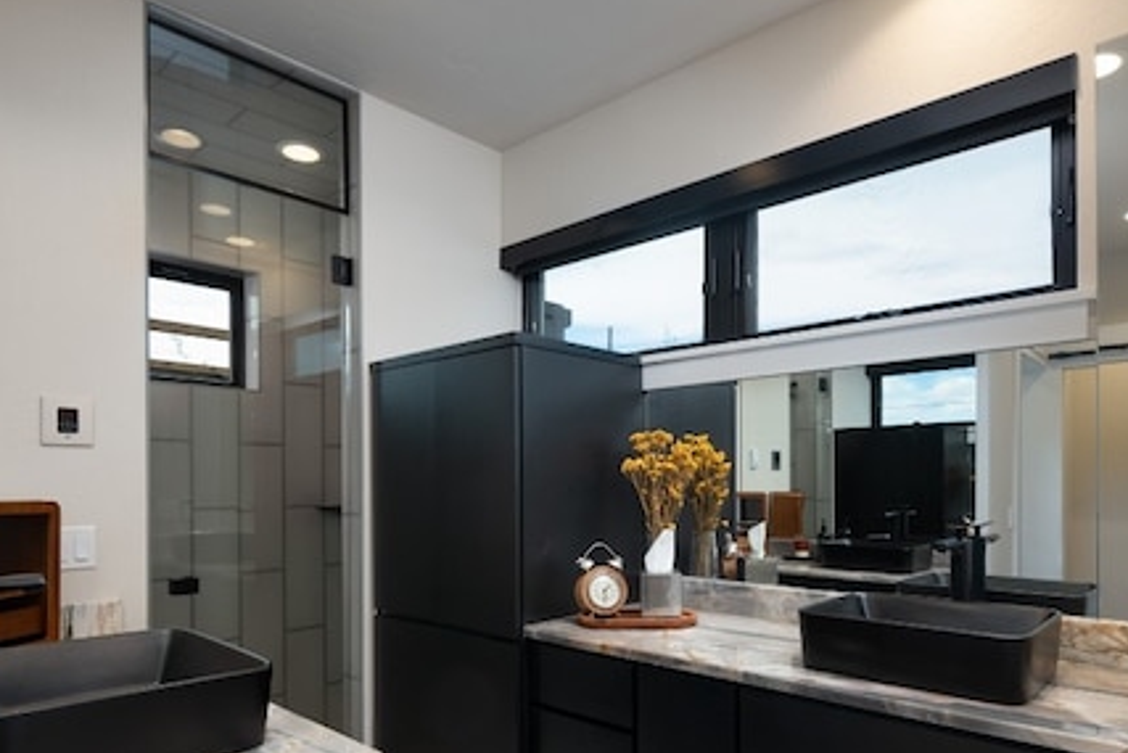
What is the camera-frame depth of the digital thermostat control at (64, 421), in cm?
200.6
